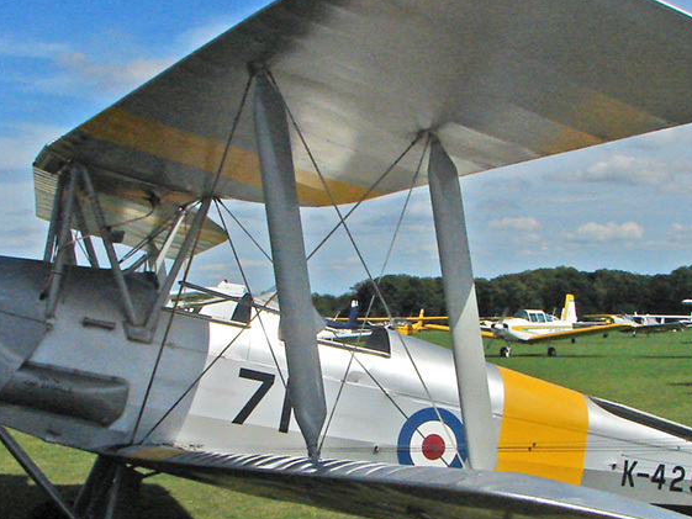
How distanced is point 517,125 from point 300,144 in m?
1.33

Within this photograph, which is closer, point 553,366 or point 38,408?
point 38,408

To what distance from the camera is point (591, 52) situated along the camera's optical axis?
3607mm

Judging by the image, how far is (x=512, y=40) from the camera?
3603 mm

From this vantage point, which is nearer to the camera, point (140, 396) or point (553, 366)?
point (140, 396)

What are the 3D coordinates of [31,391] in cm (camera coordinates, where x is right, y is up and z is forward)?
(-162, -68, 466)

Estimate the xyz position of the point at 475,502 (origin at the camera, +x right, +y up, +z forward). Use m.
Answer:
(0.41, -0.76, 2.79)

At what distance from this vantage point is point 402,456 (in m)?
5.21

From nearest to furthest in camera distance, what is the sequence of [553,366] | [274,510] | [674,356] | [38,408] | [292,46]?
[292,46] → [38,408] → [274,510] → [553,366] → [674,356]

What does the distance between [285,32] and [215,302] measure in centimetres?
207

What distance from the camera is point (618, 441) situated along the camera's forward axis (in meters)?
5.65

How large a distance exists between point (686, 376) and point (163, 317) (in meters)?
18.5

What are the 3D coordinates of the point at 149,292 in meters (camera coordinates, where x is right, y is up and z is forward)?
(-1.08, -0.19, 5.01)

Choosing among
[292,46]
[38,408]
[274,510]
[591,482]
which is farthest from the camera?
[274,510]

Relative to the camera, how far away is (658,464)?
18.6 feet

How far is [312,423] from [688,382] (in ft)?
55.7

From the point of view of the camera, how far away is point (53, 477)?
7.92 meters

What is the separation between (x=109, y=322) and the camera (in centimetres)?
485

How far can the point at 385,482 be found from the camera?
3.13m

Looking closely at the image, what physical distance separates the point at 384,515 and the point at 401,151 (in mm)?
2164

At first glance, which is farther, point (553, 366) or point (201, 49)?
point (553, 366)

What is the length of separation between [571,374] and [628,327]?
18755 millimetres

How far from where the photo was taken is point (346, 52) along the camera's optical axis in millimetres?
3828
